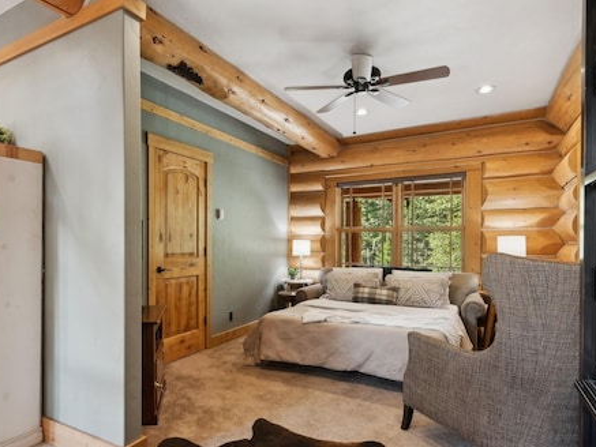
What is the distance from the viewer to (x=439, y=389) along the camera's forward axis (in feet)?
7.94

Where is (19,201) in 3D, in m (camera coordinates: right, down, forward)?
(-1.61, -0.13, 2.15)

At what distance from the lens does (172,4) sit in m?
2.58

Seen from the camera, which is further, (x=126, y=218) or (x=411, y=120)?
(x=411, y=120)

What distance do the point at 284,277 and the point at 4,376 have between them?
4.52m

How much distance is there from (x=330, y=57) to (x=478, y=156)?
116 inches

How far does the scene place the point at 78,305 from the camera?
214 centimetres

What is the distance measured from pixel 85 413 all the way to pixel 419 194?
5.06 meters

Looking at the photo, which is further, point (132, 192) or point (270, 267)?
point (270, 267)

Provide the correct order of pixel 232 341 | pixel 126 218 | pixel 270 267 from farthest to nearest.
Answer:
pixel 270 267, pixel 232 341, pixel 126 218

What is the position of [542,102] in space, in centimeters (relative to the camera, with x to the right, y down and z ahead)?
(267, -133, 497)

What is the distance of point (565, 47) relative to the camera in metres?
3.60

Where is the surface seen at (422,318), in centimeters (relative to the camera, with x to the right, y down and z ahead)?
(112, 88, 389)

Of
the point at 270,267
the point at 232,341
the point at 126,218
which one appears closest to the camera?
the point at 126,218

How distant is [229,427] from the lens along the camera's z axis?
2593 mm

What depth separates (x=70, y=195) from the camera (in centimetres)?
219

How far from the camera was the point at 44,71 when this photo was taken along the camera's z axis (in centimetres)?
232

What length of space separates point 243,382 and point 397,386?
4.37ft

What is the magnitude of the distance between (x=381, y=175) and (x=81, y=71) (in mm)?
4581

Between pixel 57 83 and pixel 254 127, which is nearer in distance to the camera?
pixel 57 83

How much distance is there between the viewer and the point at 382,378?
143 inches

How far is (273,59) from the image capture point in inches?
136

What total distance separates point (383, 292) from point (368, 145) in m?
2.39
